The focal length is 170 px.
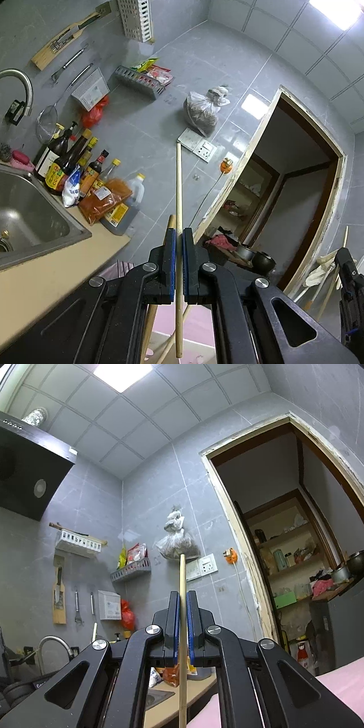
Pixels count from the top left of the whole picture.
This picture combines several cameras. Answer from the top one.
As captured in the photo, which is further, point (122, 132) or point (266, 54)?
point (266, 54)

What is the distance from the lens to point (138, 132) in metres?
0.754

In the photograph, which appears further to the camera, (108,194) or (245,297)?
(108,194)

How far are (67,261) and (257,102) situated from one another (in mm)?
1063

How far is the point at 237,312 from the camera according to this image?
5.0 cm

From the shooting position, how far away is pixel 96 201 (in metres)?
0.562

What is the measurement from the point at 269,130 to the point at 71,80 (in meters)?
1.949

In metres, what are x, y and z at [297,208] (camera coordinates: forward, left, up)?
(1.382, -1.131, -0.238)

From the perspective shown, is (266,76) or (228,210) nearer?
(266,76)

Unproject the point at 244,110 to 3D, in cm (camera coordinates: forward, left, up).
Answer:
(81.3, -33.3, 37.9)

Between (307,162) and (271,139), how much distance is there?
532mm

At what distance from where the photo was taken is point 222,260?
1114mm

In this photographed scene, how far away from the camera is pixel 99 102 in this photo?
0.664 metres

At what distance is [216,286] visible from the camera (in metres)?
0.067

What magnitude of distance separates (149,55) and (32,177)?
88.3 centimetres

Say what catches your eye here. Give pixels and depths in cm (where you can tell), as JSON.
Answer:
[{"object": "steel sink", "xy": [2, 207]}, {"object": "wall socket", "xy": [200, 146], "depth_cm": 75.9}, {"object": "beige counter", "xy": [22, 288]}]

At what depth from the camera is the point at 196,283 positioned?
7.2 centimetres

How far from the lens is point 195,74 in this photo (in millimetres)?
822
